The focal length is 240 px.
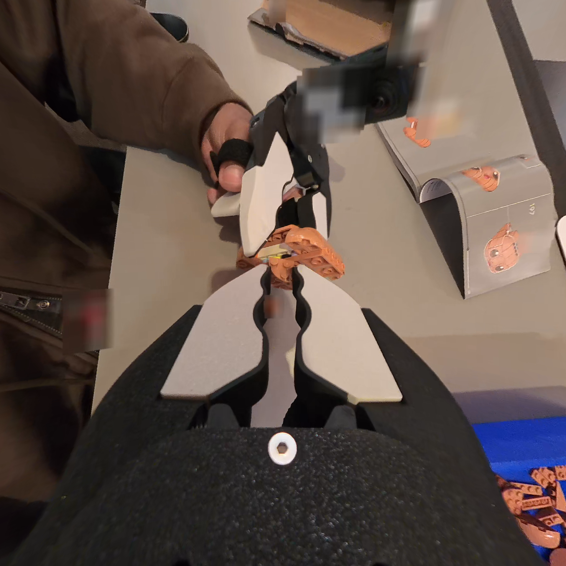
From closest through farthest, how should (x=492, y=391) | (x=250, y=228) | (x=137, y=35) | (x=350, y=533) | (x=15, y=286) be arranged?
(x=350, y=533), (x=250, y=228), (x=15, y=286), (x=137, y=35), (x=492, y=391)

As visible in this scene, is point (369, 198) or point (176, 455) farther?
point (369, 198)

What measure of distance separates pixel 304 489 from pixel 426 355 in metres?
0.274

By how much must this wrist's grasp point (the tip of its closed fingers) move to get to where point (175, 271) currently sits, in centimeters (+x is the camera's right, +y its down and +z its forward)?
(-12.0, -0.4, 12.2)

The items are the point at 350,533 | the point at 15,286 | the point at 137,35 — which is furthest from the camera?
the point at 137,35

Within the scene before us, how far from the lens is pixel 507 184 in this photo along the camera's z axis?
0.265 metres

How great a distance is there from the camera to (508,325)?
28.0 centimetres

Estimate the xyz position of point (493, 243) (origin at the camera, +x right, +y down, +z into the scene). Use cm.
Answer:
(24.1, -4.5, 27.2)

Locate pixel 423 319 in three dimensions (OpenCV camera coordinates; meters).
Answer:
(0.163, 0.042, 0.275)

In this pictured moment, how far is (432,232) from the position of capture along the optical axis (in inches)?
11.88

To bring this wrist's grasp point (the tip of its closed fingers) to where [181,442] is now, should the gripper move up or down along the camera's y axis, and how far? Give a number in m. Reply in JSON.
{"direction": "down", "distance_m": 0.042}

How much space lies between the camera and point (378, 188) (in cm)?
31.1

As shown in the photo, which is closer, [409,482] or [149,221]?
[409,482]

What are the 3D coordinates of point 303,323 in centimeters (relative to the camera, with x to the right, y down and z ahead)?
(0.9, 1.7, 10.2)

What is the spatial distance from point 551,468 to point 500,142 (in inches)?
15.94

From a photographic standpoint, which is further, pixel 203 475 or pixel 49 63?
pixel 49 63

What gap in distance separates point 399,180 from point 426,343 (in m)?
0.210

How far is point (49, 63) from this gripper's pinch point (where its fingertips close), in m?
0.330

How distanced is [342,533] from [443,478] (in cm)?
2.3

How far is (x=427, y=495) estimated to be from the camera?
44mm

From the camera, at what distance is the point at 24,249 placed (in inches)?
7.60

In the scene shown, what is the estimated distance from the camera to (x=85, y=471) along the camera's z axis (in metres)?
0.049

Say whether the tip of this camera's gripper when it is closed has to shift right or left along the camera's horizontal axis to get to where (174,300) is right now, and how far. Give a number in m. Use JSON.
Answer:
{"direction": "left", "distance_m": 0.118}

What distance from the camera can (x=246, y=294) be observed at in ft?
0.334

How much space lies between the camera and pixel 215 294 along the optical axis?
0.101 m

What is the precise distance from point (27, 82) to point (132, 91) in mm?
101

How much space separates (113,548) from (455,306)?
336 mm
